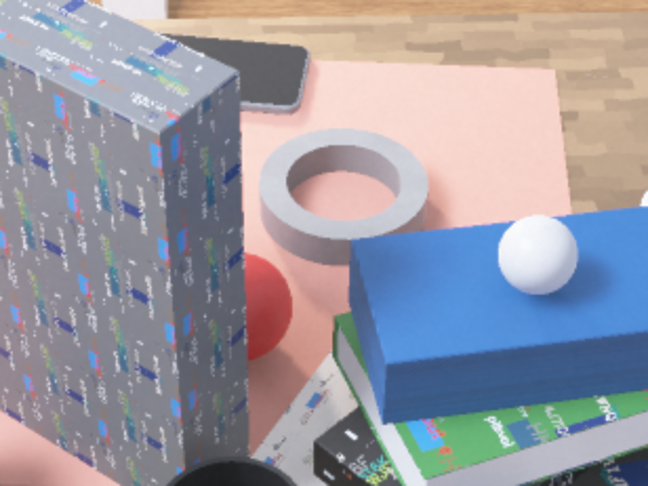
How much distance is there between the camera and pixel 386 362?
72.0 centimetres

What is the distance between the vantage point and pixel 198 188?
680 mm

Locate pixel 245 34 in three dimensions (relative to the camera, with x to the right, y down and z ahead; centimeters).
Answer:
(-6.0, -15.8, 116.1)

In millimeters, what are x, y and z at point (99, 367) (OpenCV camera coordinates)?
(-115, 64, 780)

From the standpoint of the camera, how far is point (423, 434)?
2.449ft

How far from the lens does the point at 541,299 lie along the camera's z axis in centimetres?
75.1

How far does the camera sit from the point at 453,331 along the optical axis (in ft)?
2.408

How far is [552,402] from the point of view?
76.3 centimetres

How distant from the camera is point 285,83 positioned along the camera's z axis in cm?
110.3

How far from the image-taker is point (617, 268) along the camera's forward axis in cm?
76.8
